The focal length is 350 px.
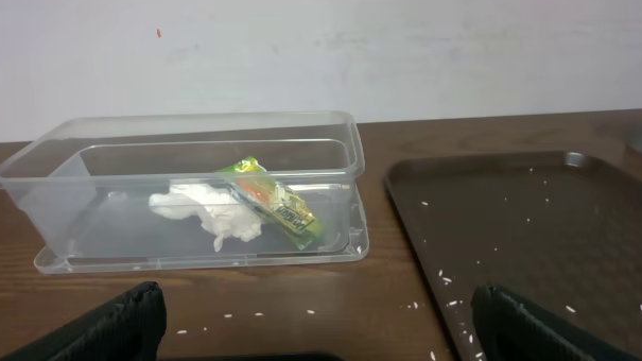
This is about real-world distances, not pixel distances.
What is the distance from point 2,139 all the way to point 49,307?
0.463m

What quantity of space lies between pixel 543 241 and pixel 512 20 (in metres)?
0.395

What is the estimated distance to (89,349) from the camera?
2.70 inches

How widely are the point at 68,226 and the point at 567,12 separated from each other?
0.750 metres

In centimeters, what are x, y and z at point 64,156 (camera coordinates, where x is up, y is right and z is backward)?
(2.6, -27.7, -36.6)

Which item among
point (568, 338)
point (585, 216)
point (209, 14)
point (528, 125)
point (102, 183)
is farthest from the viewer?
point (528, 125)

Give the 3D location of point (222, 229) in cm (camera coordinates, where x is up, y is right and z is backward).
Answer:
(-4.5, -9.0, -31.5)

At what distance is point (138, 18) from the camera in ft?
1.665

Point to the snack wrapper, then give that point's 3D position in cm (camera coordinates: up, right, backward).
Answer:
(280, 203), at (-2.0, -3.5, -29.7)

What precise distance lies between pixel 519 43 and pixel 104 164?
651 mm

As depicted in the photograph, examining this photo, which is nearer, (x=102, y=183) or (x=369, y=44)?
(x=102, y=183)

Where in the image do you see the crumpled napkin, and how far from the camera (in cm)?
(205, 208), 29.8 cm

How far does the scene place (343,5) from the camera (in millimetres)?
524

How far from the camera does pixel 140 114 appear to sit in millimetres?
582

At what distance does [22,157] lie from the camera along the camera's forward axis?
0.314m

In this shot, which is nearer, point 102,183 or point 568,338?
point 568,338

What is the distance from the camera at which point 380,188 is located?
444 mm

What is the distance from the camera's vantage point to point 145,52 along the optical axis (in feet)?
1.745

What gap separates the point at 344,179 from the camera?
0.935ft
